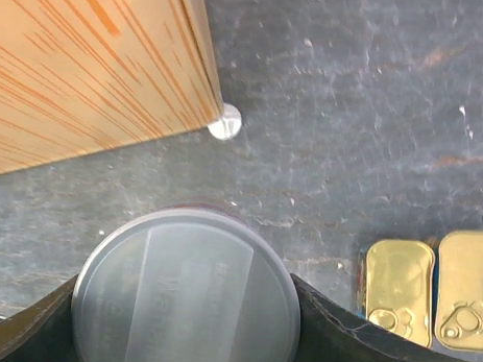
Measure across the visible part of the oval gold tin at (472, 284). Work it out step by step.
Real size ≈ 10.0 cm
Opposite edges: (469, 350), (475, 231)
Apparent size = sqrt((475 - 469)^2 + (350 - 231)^2) = 119 px
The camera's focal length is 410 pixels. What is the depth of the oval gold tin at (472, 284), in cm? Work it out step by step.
Distance = focal length * real size / apparent size = 410 * 10.0 / 119 = 34.5 cm
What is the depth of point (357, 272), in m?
0.40
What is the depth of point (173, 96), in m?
0.33
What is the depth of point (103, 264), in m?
0.12
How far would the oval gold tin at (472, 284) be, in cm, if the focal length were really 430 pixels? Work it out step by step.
Distance = focal length * real size / apparent size = 430 * 10.0 / 119 = 36.1 cm
